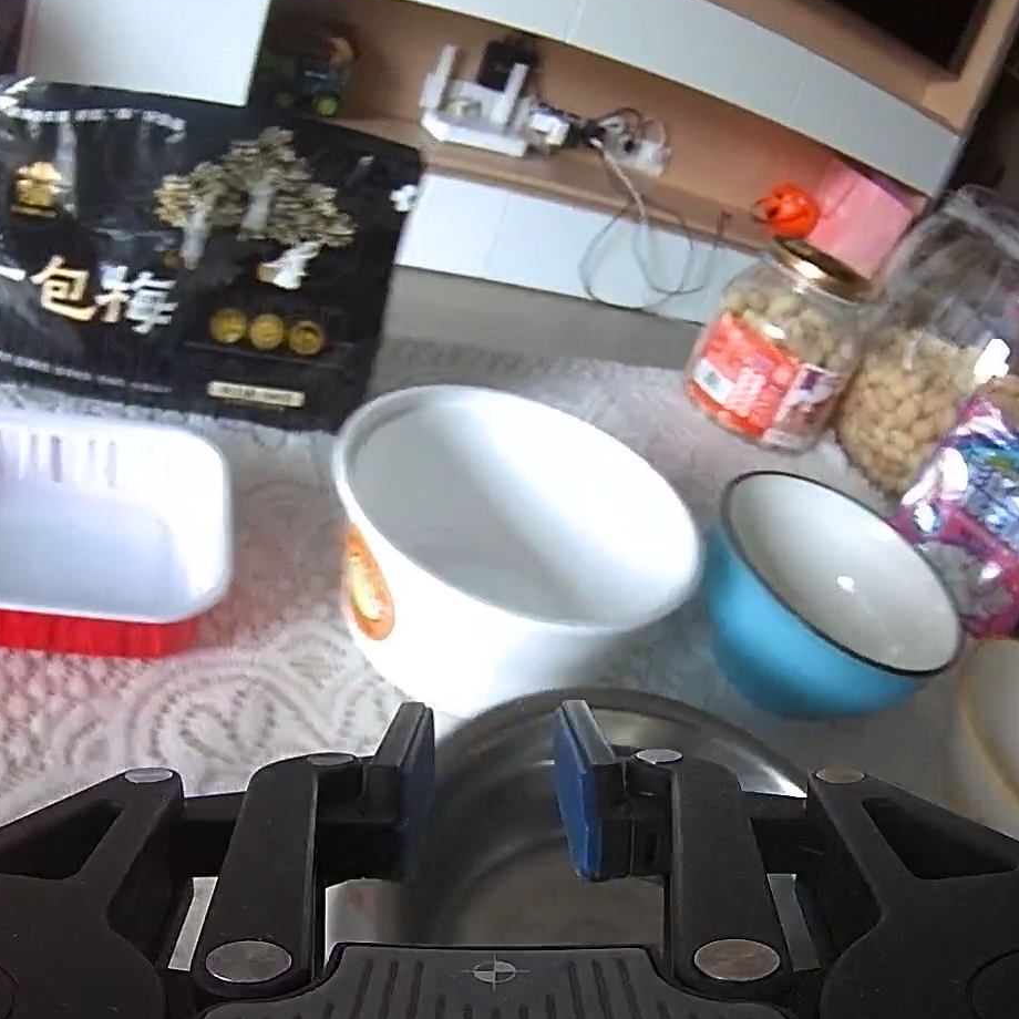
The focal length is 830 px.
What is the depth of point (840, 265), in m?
0.583
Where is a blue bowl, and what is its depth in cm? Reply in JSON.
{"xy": [827, 599], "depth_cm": 42.6}
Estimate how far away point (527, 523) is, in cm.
39.5
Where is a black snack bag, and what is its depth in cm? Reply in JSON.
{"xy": [168, 256], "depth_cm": 36.5}
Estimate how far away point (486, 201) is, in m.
1.659
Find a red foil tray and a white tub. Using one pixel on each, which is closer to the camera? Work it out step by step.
Red foil tray: pixel (13, 533), depth ≈ 31.5 cm
White tub: pixel (512, 544), depth ≈ 40.6 cm
Comparison: 31.5 < 40.6
Answer: red foil tray
